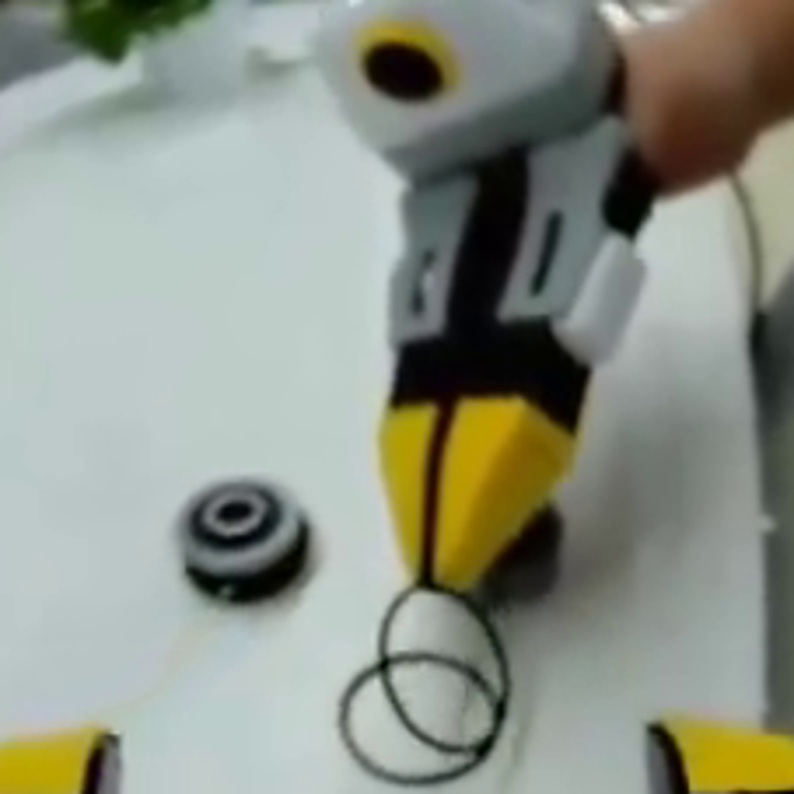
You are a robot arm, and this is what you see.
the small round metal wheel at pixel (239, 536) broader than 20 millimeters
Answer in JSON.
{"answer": true}
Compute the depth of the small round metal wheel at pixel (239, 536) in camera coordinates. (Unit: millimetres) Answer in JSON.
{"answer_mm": 226}
